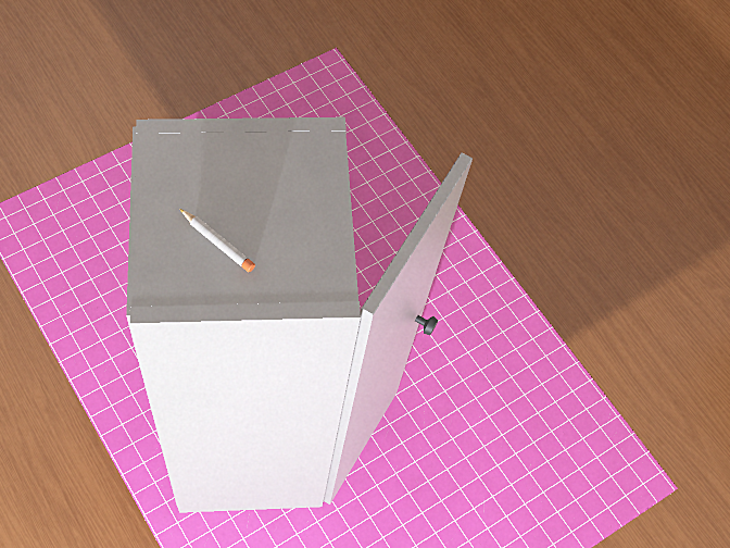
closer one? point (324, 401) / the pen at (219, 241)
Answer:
The pen at (219, 241).
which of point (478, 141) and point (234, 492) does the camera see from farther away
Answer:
Point (478, 141).
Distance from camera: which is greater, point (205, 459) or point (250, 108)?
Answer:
Point (250, 108).
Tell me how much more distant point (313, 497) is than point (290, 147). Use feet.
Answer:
1.6 ft.
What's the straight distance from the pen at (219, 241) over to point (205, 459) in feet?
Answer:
1.5 ft.
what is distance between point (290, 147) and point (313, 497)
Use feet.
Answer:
2.3 ft.
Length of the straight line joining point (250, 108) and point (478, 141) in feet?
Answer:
3.3 ft.
